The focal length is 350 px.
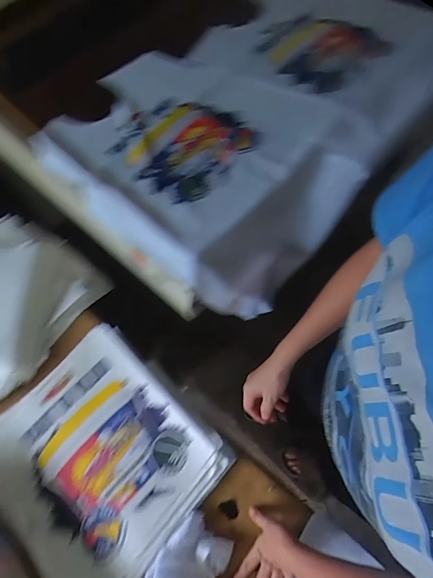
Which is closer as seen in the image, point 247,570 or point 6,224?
point 247,570

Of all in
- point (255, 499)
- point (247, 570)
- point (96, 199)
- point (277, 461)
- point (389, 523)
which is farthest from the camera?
point (277, 461)

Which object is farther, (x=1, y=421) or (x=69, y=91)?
(x=69, y=91)

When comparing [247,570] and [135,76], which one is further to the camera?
[135,76]

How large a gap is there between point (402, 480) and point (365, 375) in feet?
0.274

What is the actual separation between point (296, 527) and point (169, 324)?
0.606 meters

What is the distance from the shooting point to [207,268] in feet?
2.000

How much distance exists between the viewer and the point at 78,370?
2.475 feet

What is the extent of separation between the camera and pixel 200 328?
104.2 cm

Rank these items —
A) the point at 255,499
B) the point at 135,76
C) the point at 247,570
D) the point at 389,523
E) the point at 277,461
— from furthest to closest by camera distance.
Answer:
1. the point at 277,461
2. the point at 135,76
3. the point at 255,499
4. the point at 247,570
5. the point at 389,523

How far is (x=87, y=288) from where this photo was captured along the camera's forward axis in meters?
0.896

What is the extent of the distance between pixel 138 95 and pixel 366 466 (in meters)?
1.014

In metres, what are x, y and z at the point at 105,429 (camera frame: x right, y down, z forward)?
(-0.221, 0.281, 0.698)

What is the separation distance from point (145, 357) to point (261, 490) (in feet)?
1.845

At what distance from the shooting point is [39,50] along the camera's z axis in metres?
1.142

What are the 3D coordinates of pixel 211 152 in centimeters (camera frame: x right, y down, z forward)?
(-1.2, -29.8, 76.2)

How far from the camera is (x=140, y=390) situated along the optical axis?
719 mm

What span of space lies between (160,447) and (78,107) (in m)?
1.218

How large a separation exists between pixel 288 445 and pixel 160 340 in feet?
1.943

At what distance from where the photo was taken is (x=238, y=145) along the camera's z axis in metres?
0.759

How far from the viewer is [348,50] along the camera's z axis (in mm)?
886

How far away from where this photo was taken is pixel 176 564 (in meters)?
0.567

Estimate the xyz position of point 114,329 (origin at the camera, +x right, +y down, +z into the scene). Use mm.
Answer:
(-229, 91, 788)
